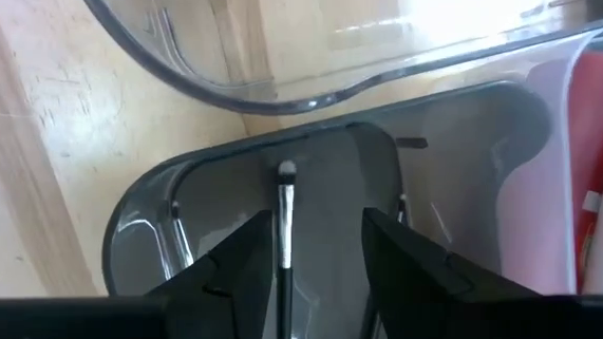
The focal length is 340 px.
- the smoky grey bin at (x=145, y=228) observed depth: 0.155 meters
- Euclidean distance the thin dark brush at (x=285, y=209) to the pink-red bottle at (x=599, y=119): 0.153 meters
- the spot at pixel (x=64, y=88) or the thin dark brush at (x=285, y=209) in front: The spot at pixel (x=64, y=88)
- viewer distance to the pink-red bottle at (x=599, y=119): 0.162 meters
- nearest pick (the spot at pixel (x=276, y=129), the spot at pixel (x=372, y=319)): The spot at pixel (x=276, y=129)
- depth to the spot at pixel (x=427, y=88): 0.192 meters
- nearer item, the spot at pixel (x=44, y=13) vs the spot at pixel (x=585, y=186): The spot at pixel (x=44, y=13)
